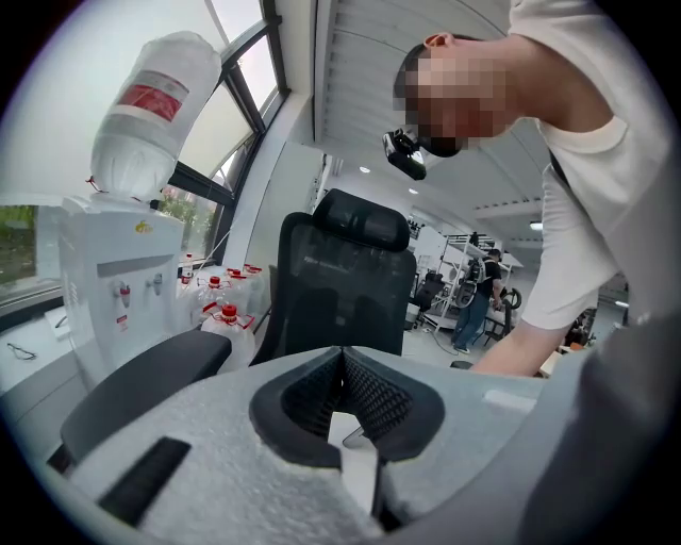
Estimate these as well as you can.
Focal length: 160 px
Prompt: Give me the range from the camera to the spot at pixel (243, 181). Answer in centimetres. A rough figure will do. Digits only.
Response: 138

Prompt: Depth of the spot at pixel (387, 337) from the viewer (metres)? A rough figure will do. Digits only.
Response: 0.50

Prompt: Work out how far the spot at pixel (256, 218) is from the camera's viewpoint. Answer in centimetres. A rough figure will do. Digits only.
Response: 147

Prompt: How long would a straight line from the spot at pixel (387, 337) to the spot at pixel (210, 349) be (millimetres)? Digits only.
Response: 492

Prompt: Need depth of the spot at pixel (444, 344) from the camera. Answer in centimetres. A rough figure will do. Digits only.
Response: 224

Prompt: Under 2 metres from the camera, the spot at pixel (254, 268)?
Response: Yep

